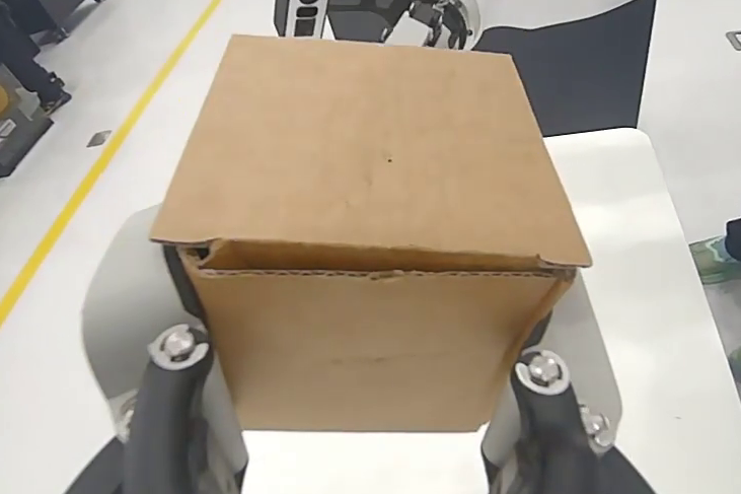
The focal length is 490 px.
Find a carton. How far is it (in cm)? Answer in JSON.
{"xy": [368, 153], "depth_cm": 10.6}
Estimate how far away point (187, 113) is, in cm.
242.6
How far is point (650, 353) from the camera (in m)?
0.461
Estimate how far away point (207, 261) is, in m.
0.088
